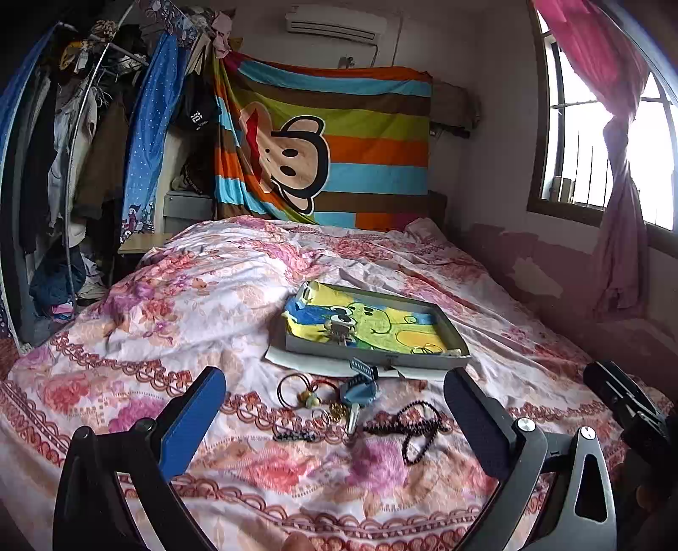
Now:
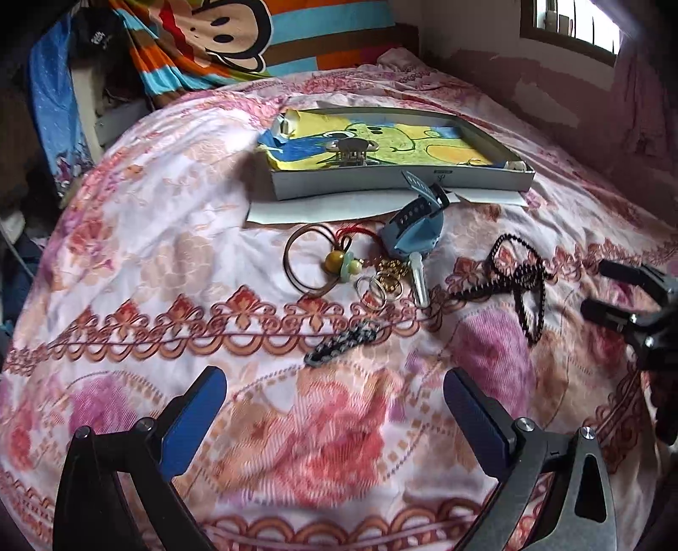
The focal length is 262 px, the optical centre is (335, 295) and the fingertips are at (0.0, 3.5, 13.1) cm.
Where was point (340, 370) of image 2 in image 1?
[289, 446]
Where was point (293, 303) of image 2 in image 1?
[276, 409]
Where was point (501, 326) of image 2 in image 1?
[387, 449]
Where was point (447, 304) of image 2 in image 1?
[361, 433]
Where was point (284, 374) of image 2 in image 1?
[260, 438]
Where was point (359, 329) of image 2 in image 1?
[307, 433]
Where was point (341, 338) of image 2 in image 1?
[295, 433]
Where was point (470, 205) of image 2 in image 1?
[405, 380]
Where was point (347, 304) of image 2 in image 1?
[304, 419]
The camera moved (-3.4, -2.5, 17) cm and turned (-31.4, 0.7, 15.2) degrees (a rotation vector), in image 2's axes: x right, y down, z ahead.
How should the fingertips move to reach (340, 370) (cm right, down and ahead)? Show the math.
Match in image 1: (289, 446)
Lens distortion: too large to triangulate
Estimated depth ≈ 16.1 cm
Right of the camera = (x − centre x) × depth ÷ focal length = (340 − 335) × 16.1 ÷ 262 = 0.3 cm
Down from the camera = (y − centre y) × depth ÷ focal length = (370 − 295) × 16.1 ÷ 262 = 4.6 cm
Offset = (right, down, depth) − fingertips = (0.3, 4.6, 16.1) − (0.0, 3.5, 13.1) = (0.3, 1.1, 3.0) cm
Between the fingers? no
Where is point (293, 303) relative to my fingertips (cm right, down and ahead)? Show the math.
Match in image 1: (276, 409)
Lens distortion: too large to triangulate
Estimated depth ≈ 18.3 cm
Right of the camera = (x − centre x) × depth ÷ focal length = (293 − 335) × 18.3 ÷ 262 = -2.9 cm
Down from the camera = (y − centre y) × depth ÷ focal length = (303 − 295) × 18.3 ÷ 262 = 0.6 cm
Offset = (right, down, depth) − fingertips = (-2.9, 0.6, 18.3) − (0.0, 3.5, 13.1) = (-2.9, -2.9, 5.2) cm
Between the fingers? no
